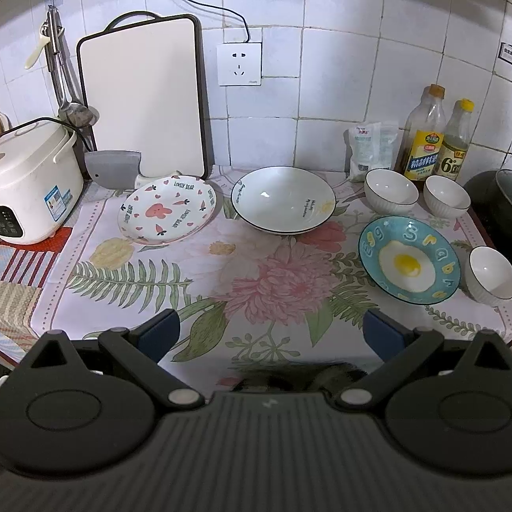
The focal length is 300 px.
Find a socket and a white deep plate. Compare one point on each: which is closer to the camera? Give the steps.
Socket: pixel (237, 59), depth ≈ 49.3 cm
White deep plate: pixel (279, 199), depth ≈ 59.2 cm
Depths: 49.3 < 59.2
Closer: socket
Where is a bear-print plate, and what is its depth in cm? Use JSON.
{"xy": [169, 208], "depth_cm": 57.6}
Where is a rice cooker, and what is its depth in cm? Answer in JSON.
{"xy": [27, 180], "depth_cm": 40.9}
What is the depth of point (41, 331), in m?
0.384
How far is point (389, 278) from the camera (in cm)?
46.4
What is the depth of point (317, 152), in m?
0.655
